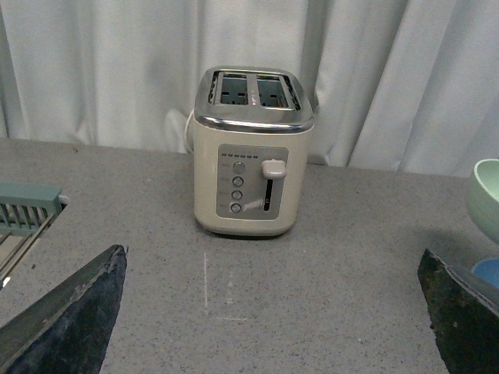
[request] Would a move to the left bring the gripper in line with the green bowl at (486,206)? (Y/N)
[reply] N
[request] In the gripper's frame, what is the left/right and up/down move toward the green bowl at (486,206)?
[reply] right 25.8 cm / down 13.3 cm
